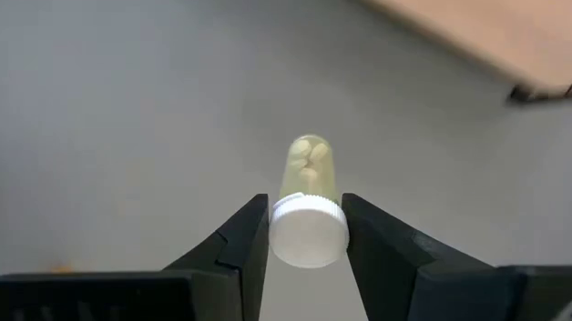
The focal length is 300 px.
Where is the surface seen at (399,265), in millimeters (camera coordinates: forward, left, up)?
(65, -25, -23)

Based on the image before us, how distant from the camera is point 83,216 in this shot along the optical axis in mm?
297

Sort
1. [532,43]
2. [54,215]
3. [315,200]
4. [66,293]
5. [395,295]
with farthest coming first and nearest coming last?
[54,215]
[532,43]
[315,200]
[395,295]
[66,293]

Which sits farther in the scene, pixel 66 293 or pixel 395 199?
pixel 395 199

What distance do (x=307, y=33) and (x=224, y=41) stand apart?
72 millimetres

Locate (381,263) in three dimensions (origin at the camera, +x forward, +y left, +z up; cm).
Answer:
(7.4, -2.4, -2.6)

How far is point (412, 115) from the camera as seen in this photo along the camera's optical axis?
23.8cm

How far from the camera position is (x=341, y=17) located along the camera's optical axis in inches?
9.40

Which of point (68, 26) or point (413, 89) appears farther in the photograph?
point (68, 26)

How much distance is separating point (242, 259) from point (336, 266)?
0.216m

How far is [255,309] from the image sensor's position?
0.264ft

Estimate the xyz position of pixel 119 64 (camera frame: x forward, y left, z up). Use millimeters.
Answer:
(274, 155, 90)

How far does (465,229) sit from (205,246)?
24.1cm

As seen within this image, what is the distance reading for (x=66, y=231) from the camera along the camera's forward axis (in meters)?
0.302

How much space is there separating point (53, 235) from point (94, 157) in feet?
0.328

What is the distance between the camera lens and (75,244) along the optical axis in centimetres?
30.2

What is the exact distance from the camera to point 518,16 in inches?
7.12

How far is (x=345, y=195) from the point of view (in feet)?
0.346

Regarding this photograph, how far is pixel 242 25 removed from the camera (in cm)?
25.3

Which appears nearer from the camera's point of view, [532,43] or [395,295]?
[395,295]

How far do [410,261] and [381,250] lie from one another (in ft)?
0.043

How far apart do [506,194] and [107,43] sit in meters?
0.369

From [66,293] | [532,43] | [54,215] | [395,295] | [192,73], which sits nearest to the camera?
[66,293]
